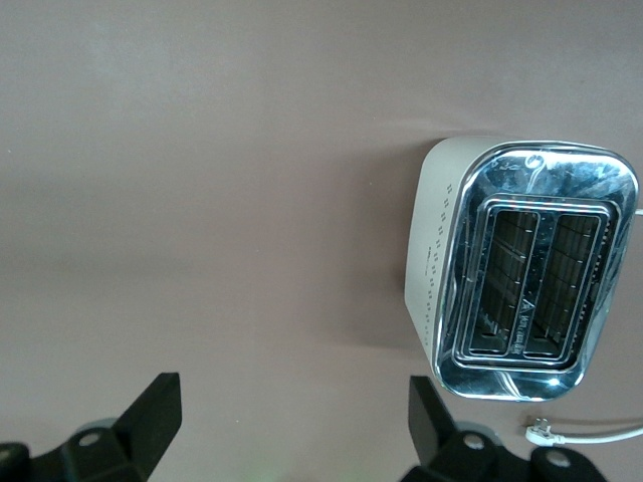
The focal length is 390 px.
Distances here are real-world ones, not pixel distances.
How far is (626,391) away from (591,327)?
0.34m

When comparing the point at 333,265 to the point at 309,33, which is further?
the point at 333,265

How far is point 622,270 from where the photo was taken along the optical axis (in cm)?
52.9

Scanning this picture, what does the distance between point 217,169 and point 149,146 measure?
89 mm

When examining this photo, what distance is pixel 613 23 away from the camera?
1.442 ft

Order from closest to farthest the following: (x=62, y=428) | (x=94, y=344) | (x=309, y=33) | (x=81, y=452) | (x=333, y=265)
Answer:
(x=81, y=452), (x=309, y=33), (x=333, y=265), (x=94, y=344), (x=62, y=428)

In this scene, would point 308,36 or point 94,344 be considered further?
point 94,344

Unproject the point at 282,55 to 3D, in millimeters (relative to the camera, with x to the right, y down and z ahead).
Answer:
(-48, -219, 454)

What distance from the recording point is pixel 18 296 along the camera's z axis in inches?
21.68

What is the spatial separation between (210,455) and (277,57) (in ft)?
1.99

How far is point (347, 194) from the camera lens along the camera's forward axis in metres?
0.50

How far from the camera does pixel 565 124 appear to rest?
1.549 ft

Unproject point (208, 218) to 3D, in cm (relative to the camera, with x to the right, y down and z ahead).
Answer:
(-15.2, -3.2, 51.3)

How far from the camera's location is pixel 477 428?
594 mm

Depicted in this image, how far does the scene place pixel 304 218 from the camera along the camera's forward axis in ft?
1.68

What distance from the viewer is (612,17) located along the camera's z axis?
43.8 centimetres

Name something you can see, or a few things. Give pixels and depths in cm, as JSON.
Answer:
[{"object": "toaster", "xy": [524, 276], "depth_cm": 34.1}]

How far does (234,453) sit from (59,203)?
461 mm
